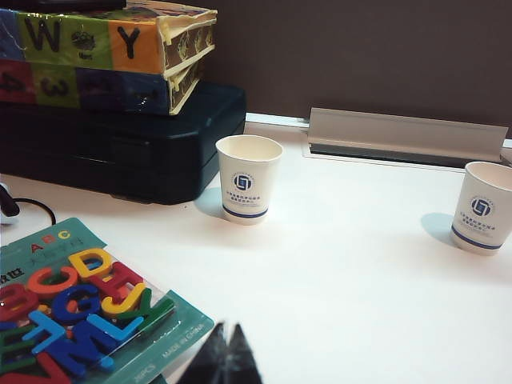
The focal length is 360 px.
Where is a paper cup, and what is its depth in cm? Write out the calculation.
Location: (248, 203)
Edge pixels: (230, 220), (252, 135)
Size in pixels = √((252 - 230)² + (220 - 135)²) = 88 px
Physical size ≈ 10.2 cm
Depth = focal length · physical size / size in pixels = 360 · 10.2 / 88 = 41.7 cm
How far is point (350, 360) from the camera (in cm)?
27.2
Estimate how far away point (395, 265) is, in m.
0.38
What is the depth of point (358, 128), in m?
0.69
